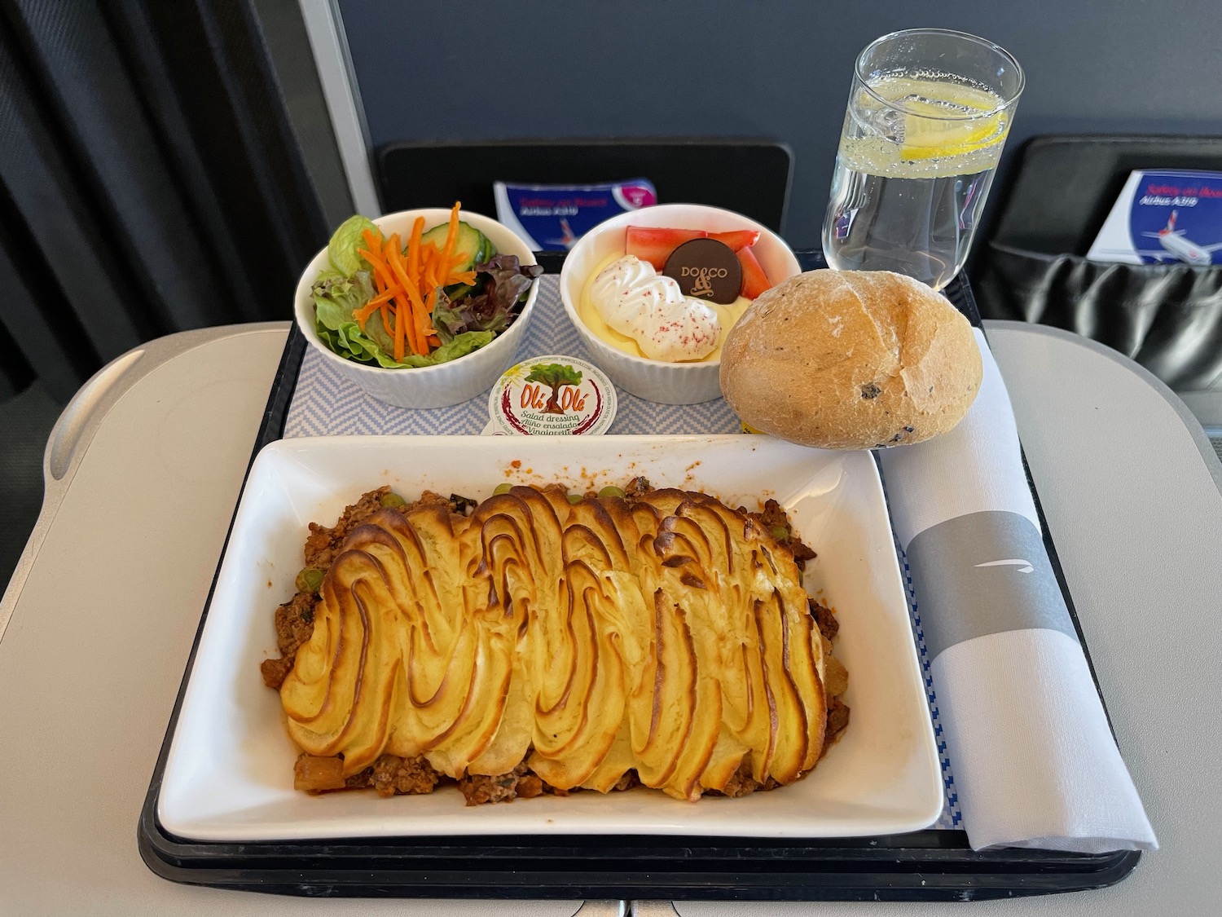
In reality, the white salad bowl near (439, 376) is 9.0 centimetres wide.
The estimate for the length of the bread roll is 8.7 centimetres.
The real-world width of the drinking glass is close to 6.2 centimetres.
The true length of the black tray, not its pixel size, is 31.1 centimetres.
The real-world length of the drinking glass comes to approximately 9.8 centimetres.
Edge to edge, the rolled napkin spans 4.9 centimetres.
Between the drinking glass and the black tray, the more distant from the lens is the drinking glass.
